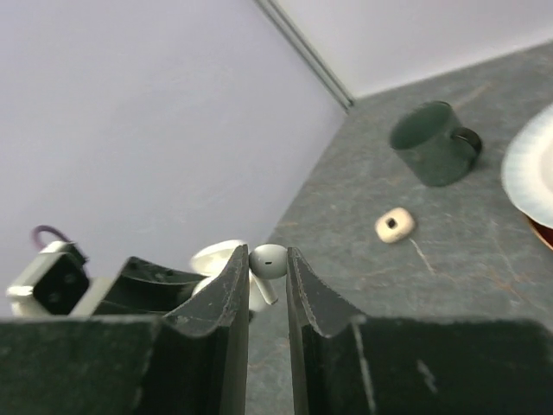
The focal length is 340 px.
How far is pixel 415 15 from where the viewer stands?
2.042 feet

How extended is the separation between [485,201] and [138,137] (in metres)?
0.610

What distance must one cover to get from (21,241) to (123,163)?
0.730ft

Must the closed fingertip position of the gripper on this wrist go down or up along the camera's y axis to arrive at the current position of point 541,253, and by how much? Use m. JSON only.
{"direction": "down", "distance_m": 0.025}

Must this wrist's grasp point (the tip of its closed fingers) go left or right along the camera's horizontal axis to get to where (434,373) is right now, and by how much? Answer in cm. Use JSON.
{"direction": "right", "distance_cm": 1.6}

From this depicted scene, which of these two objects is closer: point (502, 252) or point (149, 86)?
point (502, 252)

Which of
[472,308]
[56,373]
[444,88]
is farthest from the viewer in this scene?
[444,88]

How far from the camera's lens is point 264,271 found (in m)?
0.150

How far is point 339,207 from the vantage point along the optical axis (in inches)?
24.95

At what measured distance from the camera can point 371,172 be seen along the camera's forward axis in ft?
2.059

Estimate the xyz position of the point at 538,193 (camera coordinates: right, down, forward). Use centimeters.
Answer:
(26.5, -1.5, 33.6)

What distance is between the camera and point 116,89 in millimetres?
650

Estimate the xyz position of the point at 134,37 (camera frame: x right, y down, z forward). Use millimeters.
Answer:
(-277, -336, 660)

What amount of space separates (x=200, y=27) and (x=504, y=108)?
599 millimetres

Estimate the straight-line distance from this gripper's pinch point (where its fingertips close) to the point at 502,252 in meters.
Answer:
0.331

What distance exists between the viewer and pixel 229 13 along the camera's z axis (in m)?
0.752

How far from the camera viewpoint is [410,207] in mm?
502

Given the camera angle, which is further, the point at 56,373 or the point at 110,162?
the point at 110,162

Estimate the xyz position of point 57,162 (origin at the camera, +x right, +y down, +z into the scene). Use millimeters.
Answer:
(-396, -84, 610)

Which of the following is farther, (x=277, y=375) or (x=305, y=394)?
(x=277, y=375)

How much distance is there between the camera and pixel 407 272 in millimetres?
437

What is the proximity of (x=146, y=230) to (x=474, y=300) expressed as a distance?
589 mm

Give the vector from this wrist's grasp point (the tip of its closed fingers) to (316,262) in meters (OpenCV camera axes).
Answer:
(0.074, 0.072, 0.432)

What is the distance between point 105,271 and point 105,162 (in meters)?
0.212

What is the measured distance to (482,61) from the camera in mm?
590

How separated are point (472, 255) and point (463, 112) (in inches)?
10.82

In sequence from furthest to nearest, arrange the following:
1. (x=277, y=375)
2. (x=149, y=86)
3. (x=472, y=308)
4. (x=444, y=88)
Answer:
(x=149, y=86)
(x=444, y=88)
(x=277, y=375)
(x=472, y=308)
